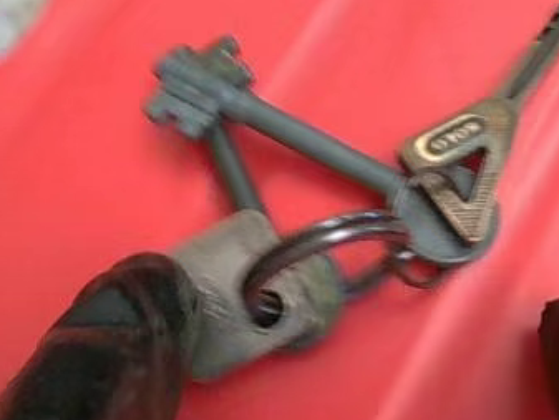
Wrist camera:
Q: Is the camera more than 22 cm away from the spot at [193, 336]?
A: no
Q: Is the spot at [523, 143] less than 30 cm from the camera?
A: yes
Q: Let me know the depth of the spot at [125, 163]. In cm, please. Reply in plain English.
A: Roughly 12.4 cm from the viewpoint.
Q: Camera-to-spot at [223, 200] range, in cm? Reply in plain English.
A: Around 11.9 cm.
